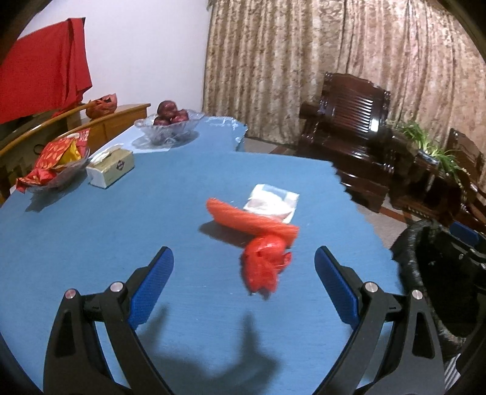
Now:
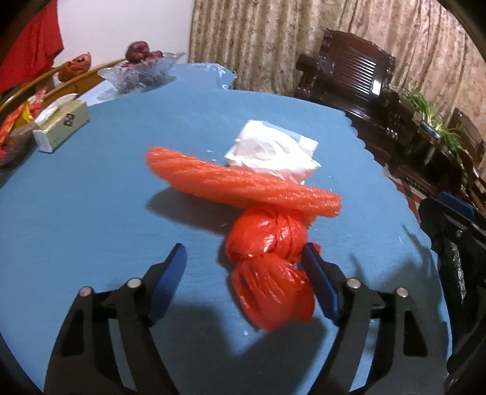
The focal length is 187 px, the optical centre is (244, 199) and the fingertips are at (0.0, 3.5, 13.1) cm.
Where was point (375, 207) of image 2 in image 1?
[340, 234]
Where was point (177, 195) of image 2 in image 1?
[217, 225]
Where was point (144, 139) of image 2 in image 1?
[183, 188]
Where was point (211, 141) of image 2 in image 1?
[232, 194]
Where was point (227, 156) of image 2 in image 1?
[244, 207]
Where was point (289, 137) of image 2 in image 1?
[277, 196]
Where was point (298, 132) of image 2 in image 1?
[287, 189]
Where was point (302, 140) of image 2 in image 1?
[289, 194]
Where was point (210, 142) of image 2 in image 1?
[231, 195]
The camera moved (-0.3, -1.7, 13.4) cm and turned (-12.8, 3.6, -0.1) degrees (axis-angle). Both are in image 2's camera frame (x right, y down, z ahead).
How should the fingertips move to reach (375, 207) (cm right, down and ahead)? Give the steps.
Match in image 1: (340, 234)
Lens distortion: too large to triangulate
Depth ≈ 18.6 cm
Right of the camera ≈ 15.9 cm
Down from the camera ≈ 1.0 cm
Offset = (right, down, depth) - fingertips = (15.9, 1.0, 18.6) - (0.0, 3.5, 13.1) = (15.9, -2.5, 5.5) cm
Between the fingers? no
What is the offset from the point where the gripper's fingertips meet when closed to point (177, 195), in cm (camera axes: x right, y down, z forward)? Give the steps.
Match in image 1: (217, 225)
Lens distortion: small
With the camera's turn undone = (217, 225) rotated by (12.8, -3.6, 0.1) degrees = (205, 183)
Shift in x = 205 - 177 = 28 px
Pixels from centre = 205 - 244 = -39 px
Depth = (focal length · move right - pixels from centre · move ahead) / shift = (187 · (-0.3) - (-39) · 13.4) / 28 = (-56.1 - (-522.6)) / 28 = 466.5 / 28 = 16.7 cm
Right of the camera ≈ -6.2 cm
Down from the camera ≈ -0.4 cm
Offset = (right, down, depth) - fingertips = (-6.2, -0.4, 16.7) - (0.0, 3.5, 13.1) = (-6.2, -3.9, 3.6) cm
Between the fingers? no
